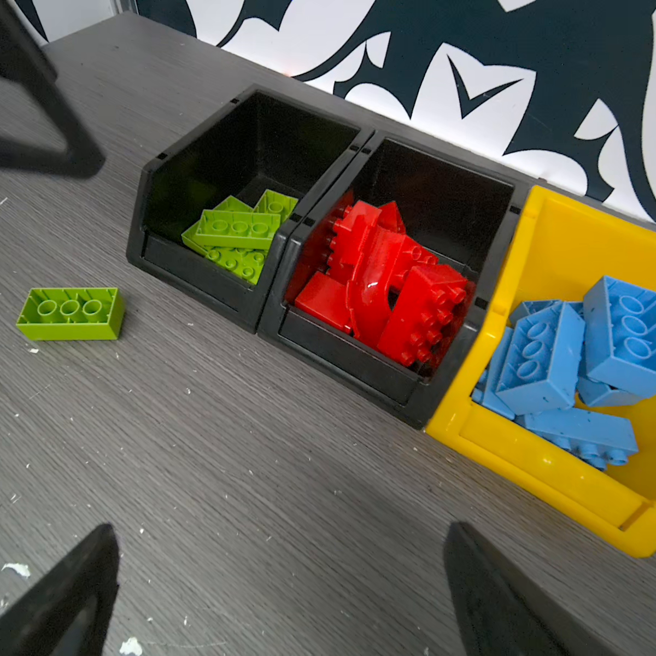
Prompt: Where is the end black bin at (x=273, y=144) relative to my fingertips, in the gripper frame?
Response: Left 21 mm, up 79 mm and forward 327 mm.

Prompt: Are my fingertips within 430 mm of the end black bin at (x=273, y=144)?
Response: Yes.

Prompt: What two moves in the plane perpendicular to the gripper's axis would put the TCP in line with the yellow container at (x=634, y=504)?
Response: Right 169 mm and down 66 mm.

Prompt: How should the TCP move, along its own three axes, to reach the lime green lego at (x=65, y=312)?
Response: Left 169 mm, down 23 mm and forward 184 mm.

